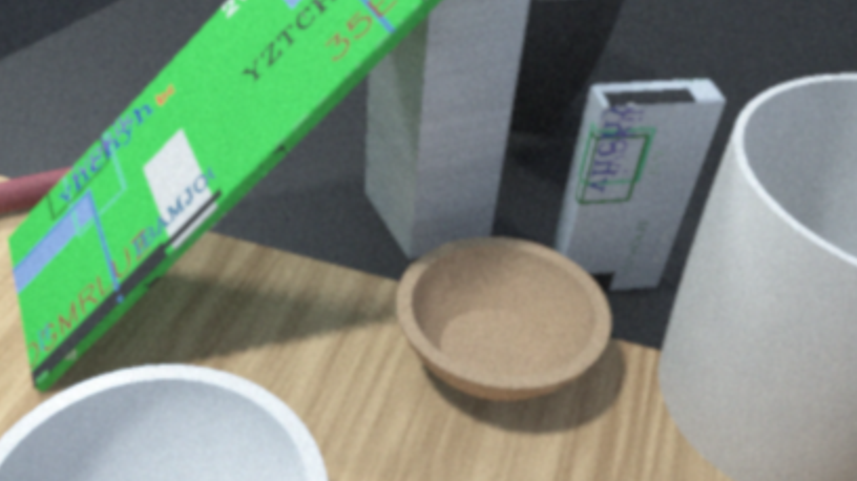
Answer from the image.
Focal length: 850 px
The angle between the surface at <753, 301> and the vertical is 2 deg.
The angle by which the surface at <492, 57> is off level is 90 deg.
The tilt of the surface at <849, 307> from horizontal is 89 deg.
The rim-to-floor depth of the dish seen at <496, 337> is 2.0 centimetres.
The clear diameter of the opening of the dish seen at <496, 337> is 5.9 centimetres.
